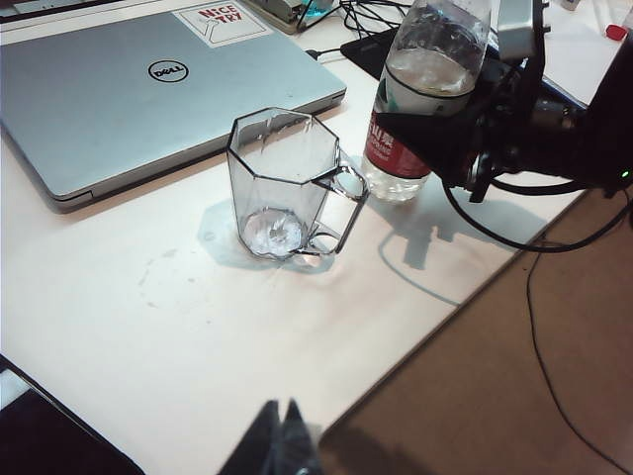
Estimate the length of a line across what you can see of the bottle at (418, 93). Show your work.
Actual size ≈ 6.8 cm
Endpoints: (380, 80), (461, 108)
Size in pixels = √((461 - 380)² + (108 - 80)²) = 86 px
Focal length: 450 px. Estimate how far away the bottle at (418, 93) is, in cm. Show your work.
Depth = focal length · actual size / size in pixels = 450 · 6.8 / 86 = 35.6 cm
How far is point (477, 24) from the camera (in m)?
0.327
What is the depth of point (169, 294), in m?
0.341
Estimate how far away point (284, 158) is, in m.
0.359
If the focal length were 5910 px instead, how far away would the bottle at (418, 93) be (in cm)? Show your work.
Depth = focal length · actual size / size in pixels = 5910 · 6.8 / 86 = 467.3 cm
